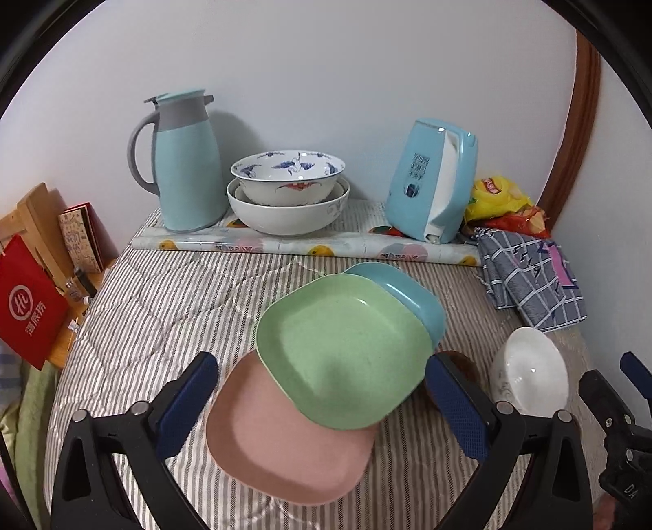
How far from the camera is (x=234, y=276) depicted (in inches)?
13.05

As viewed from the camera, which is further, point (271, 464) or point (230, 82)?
point (230, 82)

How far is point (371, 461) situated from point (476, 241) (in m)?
0.378

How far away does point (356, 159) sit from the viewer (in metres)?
0.449

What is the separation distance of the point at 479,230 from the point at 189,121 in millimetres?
492

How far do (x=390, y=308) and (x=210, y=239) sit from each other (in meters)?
0.275

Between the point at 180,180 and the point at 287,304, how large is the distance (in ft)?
0.902

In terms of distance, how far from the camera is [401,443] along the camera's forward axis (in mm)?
199

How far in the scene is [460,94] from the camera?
33.1 cm

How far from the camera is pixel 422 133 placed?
1.030ft

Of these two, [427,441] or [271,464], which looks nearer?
[271,464]

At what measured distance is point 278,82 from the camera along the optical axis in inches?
13.14

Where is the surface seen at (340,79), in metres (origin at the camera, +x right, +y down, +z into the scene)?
(0.032, -0.360, 0.334)

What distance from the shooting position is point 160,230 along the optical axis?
0.377m

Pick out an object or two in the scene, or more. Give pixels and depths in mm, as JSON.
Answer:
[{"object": "light blue jug", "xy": [183, 163], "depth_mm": 310}, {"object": "blue plate", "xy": [408, 292], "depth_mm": 308}, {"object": "green plate", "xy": [346, 351], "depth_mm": 234}, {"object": "larger white bowl", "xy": [285, 214], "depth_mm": 313}, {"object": "blue kettle", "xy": [432, 184], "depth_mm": 332}, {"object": "pink plate", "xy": [281, 444], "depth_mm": 191}]

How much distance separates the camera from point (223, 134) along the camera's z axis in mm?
396

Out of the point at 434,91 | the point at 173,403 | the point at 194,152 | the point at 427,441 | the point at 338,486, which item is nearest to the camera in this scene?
the point at 173,403

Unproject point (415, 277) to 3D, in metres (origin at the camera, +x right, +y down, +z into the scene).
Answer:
(0.138, -0.008, 0.354)
